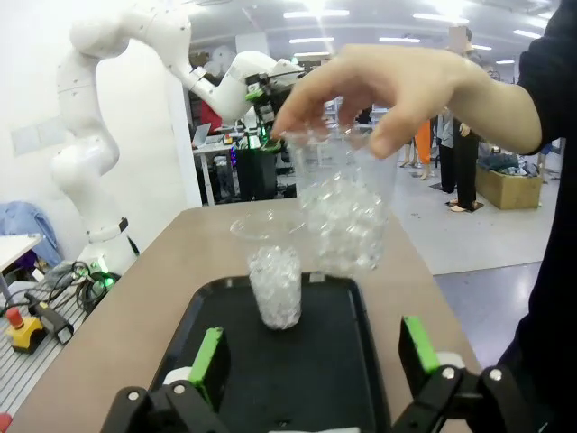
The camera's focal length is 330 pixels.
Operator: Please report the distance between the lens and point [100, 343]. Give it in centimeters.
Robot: approx. 41.6 centimeters
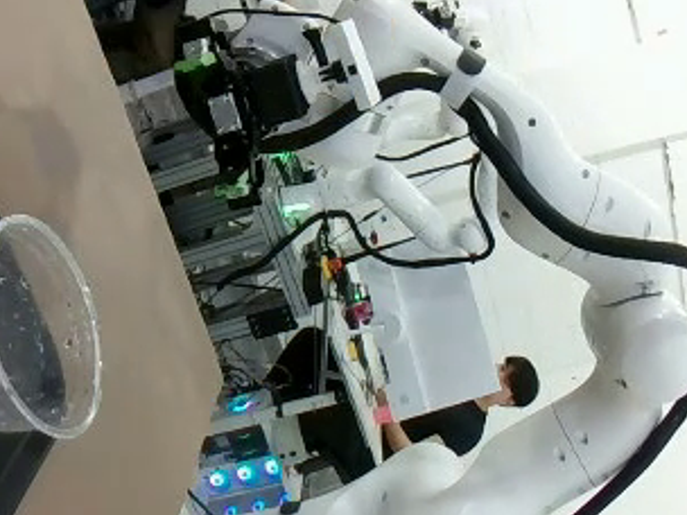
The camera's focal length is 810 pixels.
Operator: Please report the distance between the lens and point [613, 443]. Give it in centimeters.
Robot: approx. 83.3 centimeters
